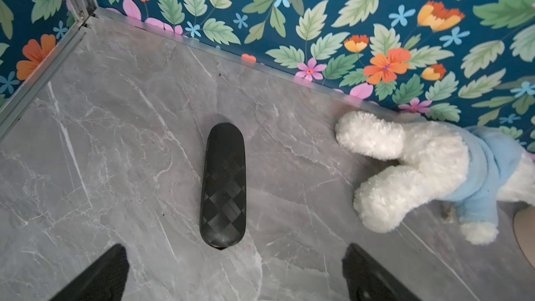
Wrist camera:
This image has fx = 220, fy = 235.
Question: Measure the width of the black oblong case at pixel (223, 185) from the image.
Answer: 61 mm

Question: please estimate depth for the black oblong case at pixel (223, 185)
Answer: 298 mm

